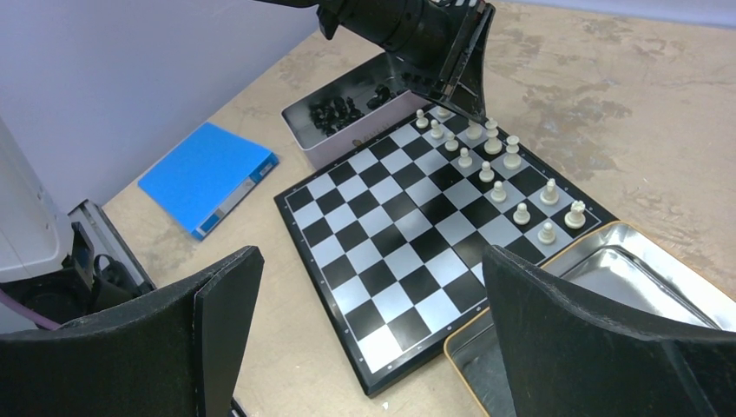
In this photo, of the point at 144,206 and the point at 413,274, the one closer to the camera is the point at 413,274.
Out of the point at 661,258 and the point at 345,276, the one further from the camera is the point at 345,276.
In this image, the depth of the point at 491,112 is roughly 49.7 cm.
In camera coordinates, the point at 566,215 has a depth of 36.5 cm.
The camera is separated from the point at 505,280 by 12.4 cm.
